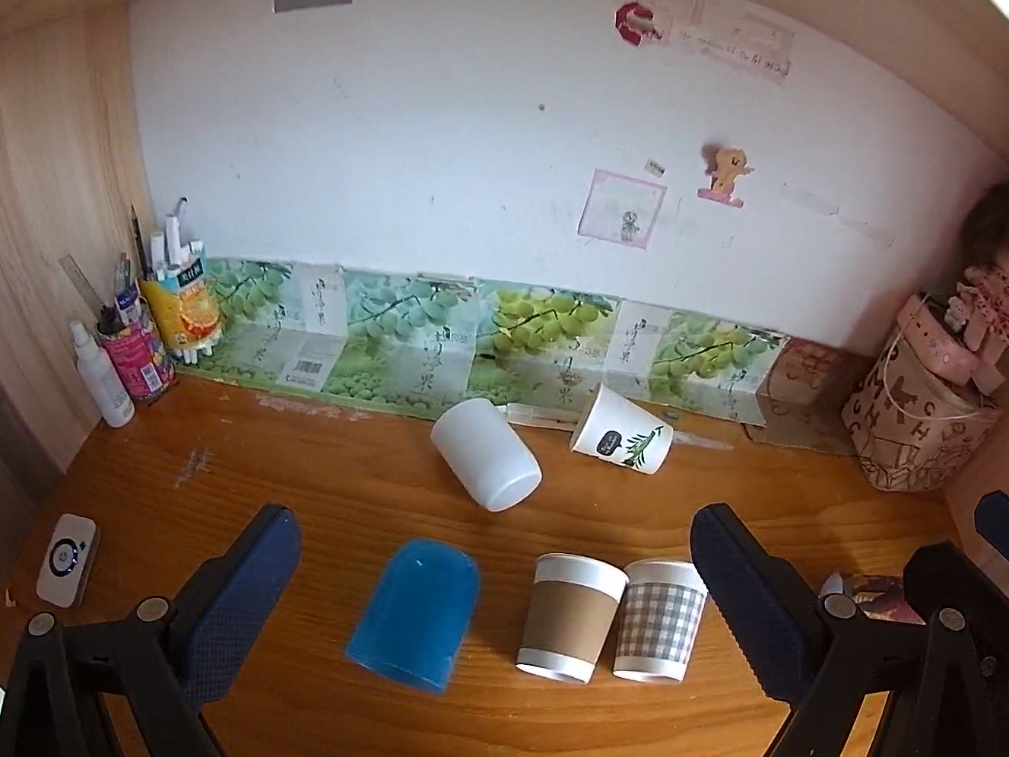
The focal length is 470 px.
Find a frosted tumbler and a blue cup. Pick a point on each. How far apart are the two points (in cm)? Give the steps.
Frosted tumbler: pixel (474, 440), depth: about 39.3 cm
Blue cup: pixel (407, 638), depth: about 25.7 cm
Gap in the image plane: about 11.7 cm
Depth gap = 39.3 - 25.7 = 13.6 cm
Total distance = sqrt(gap in the image plane^2 + depth gap^2) = sqrt(11.7^2 + 13.6^2) = 17.9 cm
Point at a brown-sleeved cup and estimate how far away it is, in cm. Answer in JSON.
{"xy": [575, 594], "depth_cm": 28.5}
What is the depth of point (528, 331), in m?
0.524
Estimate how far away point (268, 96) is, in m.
0.364
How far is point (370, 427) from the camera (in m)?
0.456
